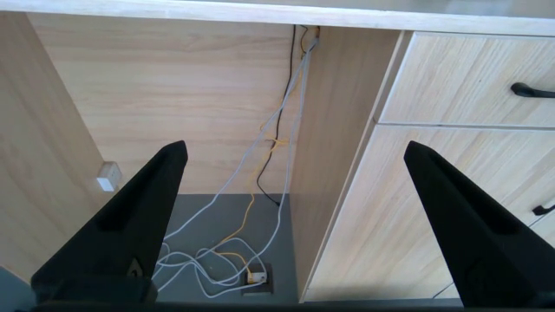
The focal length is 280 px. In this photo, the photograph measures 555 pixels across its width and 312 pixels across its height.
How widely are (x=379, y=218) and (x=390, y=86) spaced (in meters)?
0.317

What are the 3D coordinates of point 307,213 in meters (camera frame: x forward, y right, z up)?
(0.910, 0.089, -0.138)

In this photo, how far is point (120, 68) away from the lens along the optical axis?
35.66 inches

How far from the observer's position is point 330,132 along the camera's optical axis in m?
0.640

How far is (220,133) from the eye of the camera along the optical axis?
1.112 m

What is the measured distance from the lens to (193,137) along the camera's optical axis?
3.676 ft

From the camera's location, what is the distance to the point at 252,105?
1.019 m

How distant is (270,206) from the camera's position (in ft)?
4.349

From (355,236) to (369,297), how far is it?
41.7 cm

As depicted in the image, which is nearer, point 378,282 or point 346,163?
point 346,163

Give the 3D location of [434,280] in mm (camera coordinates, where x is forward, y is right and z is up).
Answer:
(843, 441, -312)

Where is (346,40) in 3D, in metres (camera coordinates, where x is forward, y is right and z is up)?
(0.552, 0.128, 0.243)

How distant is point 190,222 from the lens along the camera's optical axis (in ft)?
4.185

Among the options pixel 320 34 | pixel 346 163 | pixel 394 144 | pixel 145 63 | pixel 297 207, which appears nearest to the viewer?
pixel 394 144

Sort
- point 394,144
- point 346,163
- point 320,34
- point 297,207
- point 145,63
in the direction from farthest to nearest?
1. point 297,207
2. point 145,63
3. point 320,34
4. point 346,163
5. point 394,144

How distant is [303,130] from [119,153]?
740 mm

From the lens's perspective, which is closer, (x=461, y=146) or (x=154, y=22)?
(x=461, y=146)

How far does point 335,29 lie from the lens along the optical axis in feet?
2.097

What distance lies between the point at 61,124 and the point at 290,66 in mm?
745

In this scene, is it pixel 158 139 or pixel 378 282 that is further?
pixel 158 139

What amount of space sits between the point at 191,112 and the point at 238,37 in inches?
12.77

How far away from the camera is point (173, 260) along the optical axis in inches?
46.22

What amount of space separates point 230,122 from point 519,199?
2.756 ft
